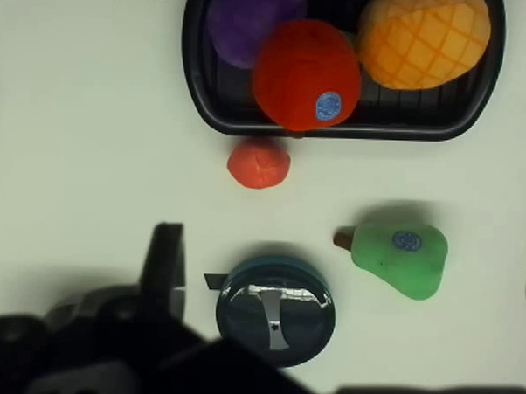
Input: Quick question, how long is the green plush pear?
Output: I'd guess 78 millimetres.
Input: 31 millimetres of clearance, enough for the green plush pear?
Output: No
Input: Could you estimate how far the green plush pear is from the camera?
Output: Estimated at 544 millimetres.
